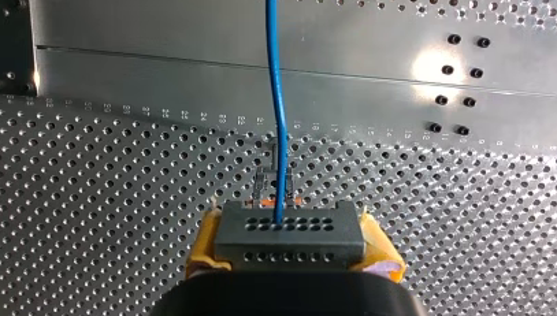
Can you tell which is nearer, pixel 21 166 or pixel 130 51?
pixel 130 51

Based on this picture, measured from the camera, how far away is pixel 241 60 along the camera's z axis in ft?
1.383

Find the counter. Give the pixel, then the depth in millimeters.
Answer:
(129,197), 464 millimeters

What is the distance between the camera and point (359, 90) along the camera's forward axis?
1.411 ft

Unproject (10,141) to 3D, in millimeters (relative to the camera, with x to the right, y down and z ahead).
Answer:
(-286, -17, 446)

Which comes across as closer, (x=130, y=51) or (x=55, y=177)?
(x=130, y=51)

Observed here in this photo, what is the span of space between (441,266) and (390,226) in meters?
0.083

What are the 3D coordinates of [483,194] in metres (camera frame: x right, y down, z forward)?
(0.231, 0.042, 0.463)

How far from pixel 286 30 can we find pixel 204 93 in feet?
0.346

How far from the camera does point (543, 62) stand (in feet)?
1.382

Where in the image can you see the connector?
[290,227]

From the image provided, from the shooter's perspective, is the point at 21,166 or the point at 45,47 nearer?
the point at 45,47

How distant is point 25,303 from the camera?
50.2 centimetres

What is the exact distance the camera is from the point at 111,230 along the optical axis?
0.477m

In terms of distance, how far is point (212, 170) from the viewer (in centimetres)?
45.5

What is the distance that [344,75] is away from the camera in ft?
1.402

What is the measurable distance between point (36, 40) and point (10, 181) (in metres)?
0.159

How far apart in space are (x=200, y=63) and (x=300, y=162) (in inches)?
5.79

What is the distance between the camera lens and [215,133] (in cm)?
44.3
